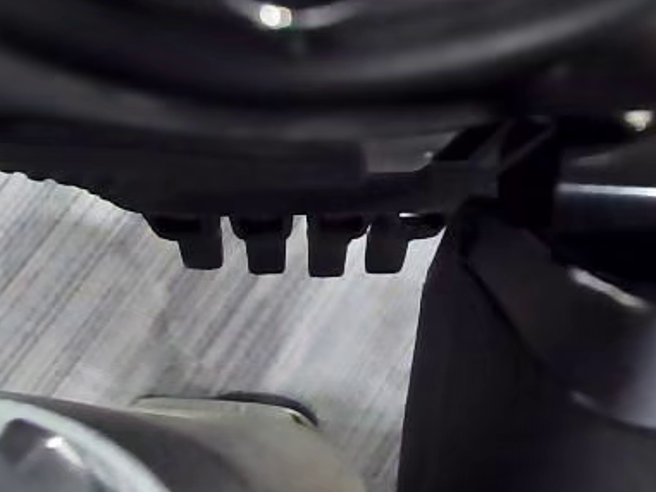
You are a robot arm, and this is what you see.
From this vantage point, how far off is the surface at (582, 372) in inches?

Around 1.7 inches.

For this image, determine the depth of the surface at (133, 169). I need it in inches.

It's roughly 2.6 inches from the lens.

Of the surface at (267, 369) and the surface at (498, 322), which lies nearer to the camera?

The surface at (498, 322) is closest.

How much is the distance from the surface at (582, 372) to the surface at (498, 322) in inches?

I'd say 0.4 inches.

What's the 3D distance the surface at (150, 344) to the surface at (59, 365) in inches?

3.8 inches

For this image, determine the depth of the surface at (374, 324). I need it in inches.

The surface at (374, 324) sits about 23.3 inches away.

